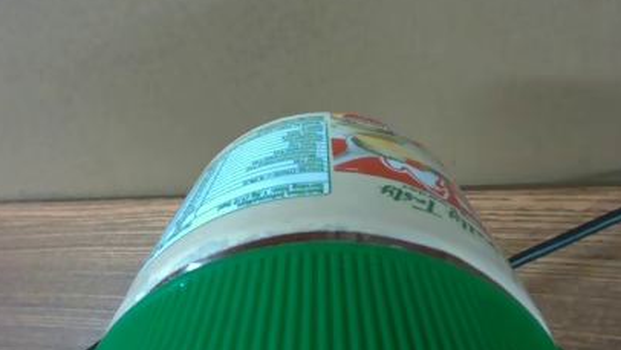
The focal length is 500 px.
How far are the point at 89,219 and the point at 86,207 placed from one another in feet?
0.041

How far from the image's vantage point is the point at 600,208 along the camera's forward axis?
0.703 feet

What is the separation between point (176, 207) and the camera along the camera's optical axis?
12.38 inches

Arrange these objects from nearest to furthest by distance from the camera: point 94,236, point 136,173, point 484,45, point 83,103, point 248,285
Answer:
point 248,285 → point 484,45 → point 83,103 → point 136,173 → point 94,236

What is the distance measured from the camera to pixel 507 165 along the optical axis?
217mm

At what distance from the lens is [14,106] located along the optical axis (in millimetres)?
255

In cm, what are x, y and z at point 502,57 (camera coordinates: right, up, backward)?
(6.3, 3.9, -16.0)

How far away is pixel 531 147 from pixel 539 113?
2.3 cm

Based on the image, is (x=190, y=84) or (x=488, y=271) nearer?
(x=488, y=271)

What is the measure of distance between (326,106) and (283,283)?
14.6 cm

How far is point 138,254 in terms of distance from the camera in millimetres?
307

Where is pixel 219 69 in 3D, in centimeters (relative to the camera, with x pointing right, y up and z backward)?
(-3.6, 4.2, -19.6)

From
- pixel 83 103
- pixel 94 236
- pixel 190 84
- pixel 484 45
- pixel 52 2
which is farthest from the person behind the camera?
pixel 94 236

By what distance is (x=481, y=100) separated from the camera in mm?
181

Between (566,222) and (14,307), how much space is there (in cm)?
32.8

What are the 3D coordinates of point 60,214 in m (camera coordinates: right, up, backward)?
(-0.175, -0.028, -0.354)

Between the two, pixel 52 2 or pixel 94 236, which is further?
pixel 94 236

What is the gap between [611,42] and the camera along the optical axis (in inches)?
5.71

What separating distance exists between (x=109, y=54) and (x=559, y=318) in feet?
0.697

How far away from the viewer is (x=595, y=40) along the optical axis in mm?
146

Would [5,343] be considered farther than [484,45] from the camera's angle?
Yes

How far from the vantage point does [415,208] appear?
79mm

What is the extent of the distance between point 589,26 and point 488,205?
11.0cm
